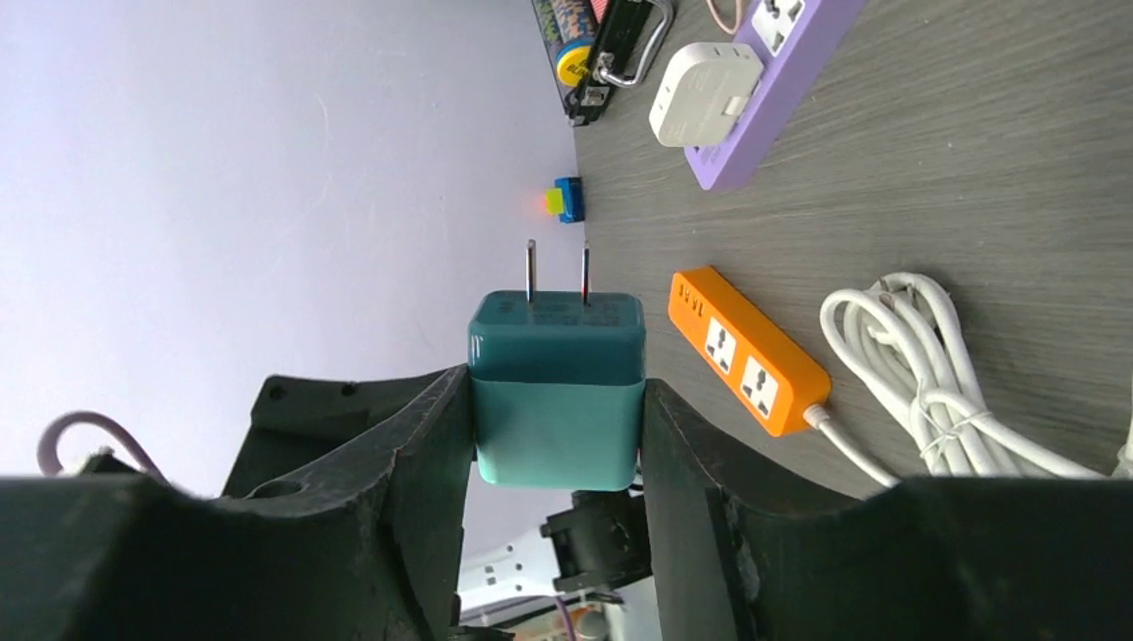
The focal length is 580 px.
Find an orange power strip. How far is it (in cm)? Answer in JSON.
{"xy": [776, 379], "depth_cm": 37.8}
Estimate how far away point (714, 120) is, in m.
0.363
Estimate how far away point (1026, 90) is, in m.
0.239
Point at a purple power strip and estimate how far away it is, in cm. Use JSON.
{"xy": [726, 163], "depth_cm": 39.5}
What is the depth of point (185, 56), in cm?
63.8
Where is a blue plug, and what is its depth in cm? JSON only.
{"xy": [556, 341], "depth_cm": 12.9}
